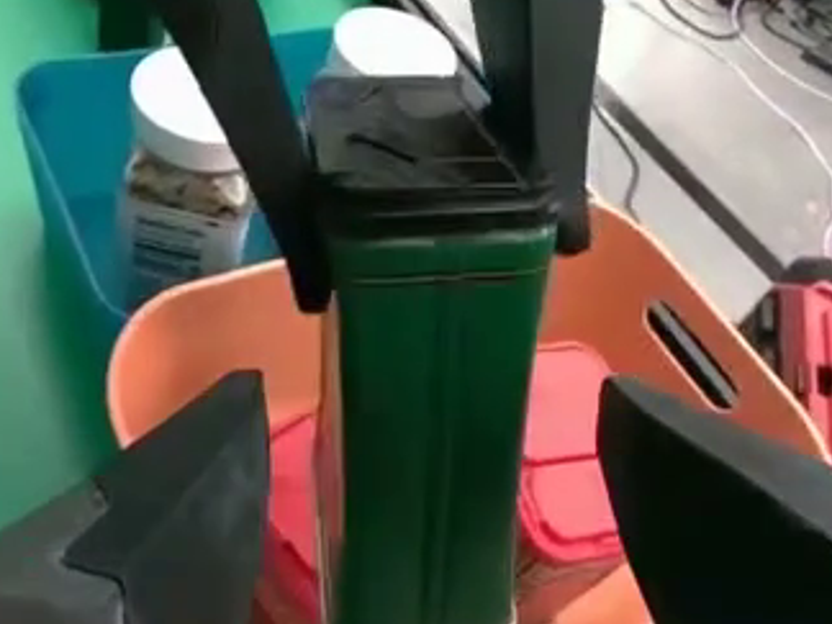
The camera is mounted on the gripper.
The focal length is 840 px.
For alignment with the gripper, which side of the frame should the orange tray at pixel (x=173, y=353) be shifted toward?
right
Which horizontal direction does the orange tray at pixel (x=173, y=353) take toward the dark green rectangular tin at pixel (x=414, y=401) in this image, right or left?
right
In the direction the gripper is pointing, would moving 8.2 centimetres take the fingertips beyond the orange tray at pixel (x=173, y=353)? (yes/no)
no
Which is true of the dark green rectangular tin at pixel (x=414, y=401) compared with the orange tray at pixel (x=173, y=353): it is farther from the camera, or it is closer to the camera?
closer
